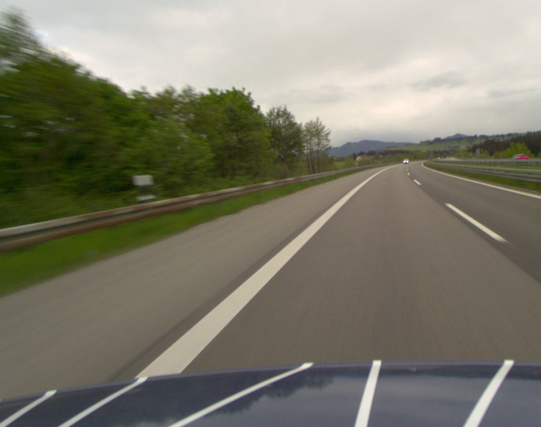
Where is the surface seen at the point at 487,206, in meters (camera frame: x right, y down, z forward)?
(7.34, -0.13, 12.02)

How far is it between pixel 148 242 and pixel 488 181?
20588mm

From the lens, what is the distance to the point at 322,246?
7897mm

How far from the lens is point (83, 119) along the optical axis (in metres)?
19.8

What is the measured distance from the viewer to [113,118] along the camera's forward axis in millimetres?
23359

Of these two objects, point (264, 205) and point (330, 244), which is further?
point (264, 205)

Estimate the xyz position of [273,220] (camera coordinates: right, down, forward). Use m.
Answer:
(0.19, 0.19, 12.02)

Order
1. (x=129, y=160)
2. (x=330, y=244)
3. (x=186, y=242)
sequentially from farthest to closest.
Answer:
(x=129, y=160) > (x=186, y=242) > (x=330, y=244)

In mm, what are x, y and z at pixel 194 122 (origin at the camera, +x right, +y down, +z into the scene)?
(-4498, -5871, 26617)

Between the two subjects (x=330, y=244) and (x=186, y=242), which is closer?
(x=330, y=244)

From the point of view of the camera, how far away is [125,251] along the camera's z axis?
873cm

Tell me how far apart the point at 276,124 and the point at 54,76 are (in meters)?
38.9

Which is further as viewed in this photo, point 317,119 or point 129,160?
point 317,119

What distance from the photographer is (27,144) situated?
60.6 feet

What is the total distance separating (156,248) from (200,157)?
13478mm

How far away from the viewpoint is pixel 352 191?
20.9 metres

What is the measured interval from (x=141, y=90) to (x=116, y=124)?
202 inches

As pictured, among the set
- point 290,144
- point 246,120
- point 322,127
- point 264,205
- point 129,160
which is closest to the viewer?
point 264,205

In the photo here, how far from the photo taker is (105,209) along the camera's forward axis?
18279 millimetres

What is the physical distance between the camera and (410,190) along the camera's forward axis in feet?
64.4

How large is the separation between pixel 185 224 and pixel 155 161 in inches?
379

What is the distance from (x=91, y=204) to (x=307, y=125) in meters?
44.0

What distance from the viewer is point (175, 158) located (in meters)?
24.7
